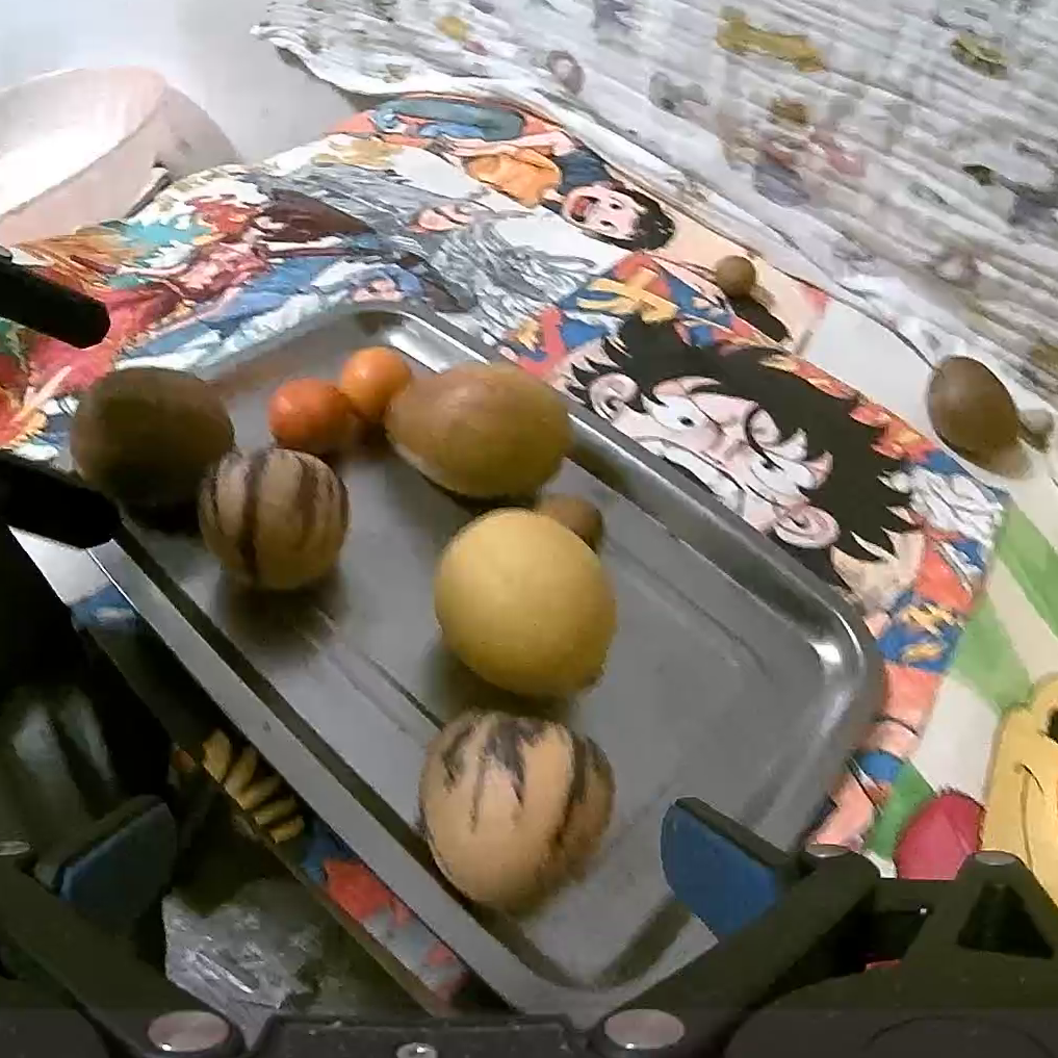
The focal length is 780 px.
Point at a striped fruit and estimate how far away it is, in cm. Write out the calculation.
Position in the image: (514, 808)
Endpoints: (494, 912), (530, 718)
Apparent size = sqrt((530 - 494)^2 + (912 - 718)^2) = 197 px
Actual size ≈ 5.3 cm
Distance from the camera = focal length * actual size / apparent size = 780 * 5.3 / 197 = 21.0 cm
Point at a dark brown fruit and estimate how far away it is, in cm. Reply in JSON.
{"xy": [155, 434], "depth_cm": 27.3}
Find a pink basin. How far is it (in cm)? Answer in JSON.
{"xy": [67, 153], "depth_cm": 99.7}
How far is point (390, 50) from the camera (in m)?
0.57
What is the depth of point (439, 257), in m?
0.42
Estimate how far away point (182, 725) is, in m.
0.25
